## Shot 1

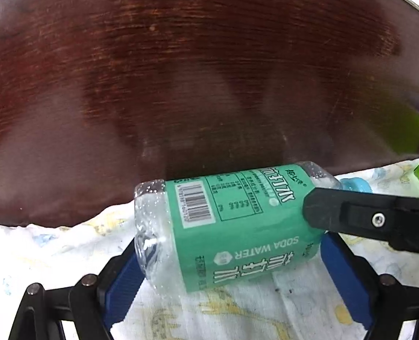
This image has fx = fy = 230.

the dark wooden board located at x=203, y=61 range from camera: 0.082 m
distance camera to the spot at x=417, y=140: 0.156 m
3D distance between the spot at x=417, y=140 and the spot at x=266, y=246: 0.210 m
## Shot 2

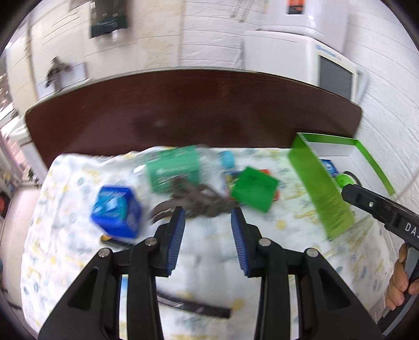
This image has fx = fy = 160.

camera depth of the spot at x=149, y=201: 0.234 m
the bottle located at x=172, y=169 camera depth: 0.223 m
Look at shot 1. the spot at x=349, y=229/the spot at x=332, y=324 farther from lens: the spot at x=332, y=324
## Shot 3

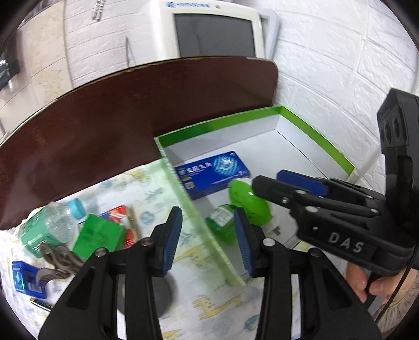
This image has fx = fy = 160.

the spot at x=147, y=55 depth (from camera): 0.214 m
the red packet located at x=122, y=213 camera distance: 0.186 m
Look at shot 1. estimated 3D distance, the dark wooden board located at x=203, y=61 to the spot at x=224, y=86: 0.015 m
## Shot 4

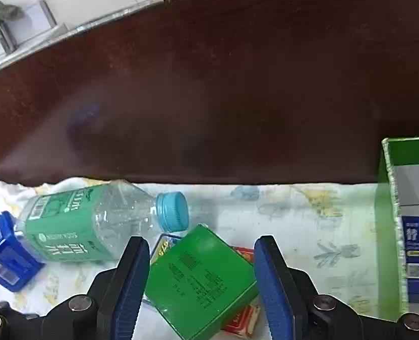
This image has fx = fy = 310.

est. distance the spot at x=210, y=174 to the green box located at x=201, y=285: 0.094 m
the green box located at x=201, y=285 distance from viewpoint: 0.170 m
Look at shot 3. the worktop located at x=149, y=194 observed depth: 0.229 m
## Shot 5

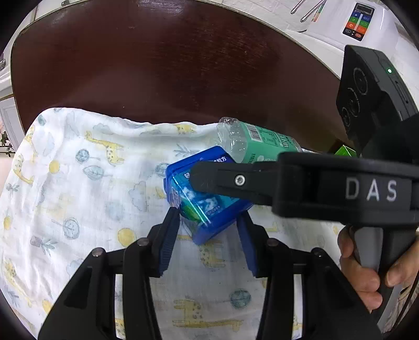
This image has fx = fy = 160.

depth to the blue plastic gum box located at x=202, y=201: 0.098 m
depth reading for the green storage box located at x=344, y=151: 0.250 m
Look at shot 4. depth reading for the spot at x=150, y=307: 0.209 m
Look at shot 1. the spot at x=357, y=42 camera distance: 0.080 m
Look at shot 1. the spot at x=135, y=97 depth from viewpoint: 0.087 m
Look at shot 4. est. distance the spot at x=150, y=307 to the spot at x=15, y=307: 0.151 m
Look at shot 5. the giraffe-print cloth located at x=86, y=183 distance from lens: 0.124 m
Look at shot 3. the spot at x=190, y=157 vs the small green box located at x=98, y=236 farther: the spot at x=190, y=157
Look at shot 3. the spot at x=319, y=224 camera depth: 0.063 m
